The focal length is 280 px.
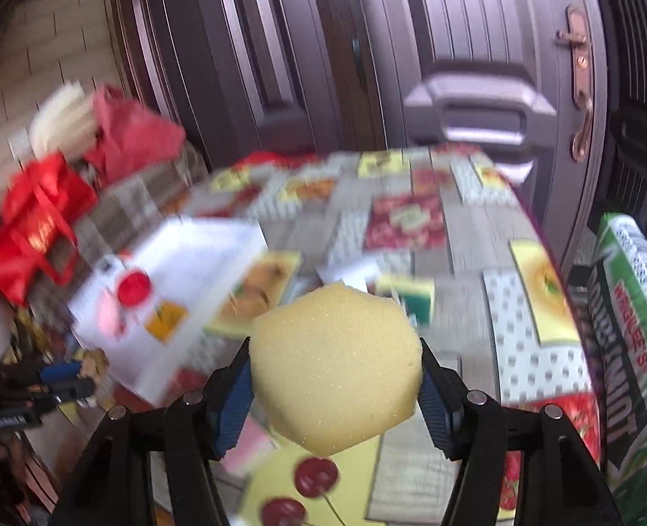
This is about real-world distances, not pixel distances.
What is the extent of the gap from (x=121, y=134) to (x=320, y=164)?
0.60m

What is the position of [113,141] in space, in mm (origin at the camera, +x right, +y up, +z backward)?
(-595, 344, -570)

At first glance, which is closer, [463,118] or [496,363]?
[496,363]

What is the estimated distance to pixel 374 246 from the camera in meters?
0.39

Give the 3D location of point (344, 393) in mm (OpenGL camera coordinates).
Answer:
(7, -43, -85)

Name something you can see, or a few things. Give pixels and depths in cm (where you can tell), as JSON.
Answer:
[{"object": "green mint bag", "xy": [638, 348]}, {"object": "yellow sponge", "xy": [336, 366], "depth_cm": 8.9}]

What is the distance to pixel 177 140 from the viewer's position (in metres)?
0.73

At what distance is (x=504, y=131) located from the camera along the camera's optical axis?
67.6cm

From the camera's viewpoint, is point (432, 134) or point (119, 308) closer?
point (119, 308)

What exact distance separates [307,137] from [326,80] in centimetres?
23.0

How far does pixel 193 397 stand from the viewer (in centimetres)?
7.2

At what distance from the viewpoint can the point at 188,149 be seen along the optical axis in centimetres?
79.1

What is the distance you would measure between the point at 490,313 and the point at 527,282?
69 millimetres

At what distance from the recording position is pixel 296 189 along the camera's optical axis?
589mm

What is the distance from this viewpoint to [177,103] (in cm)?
78.3

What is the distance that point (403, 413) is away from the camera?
92 millimetres

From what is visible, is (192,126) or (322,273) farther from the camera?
(192,126)

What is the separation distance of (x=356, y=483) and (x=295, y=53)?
1.03m
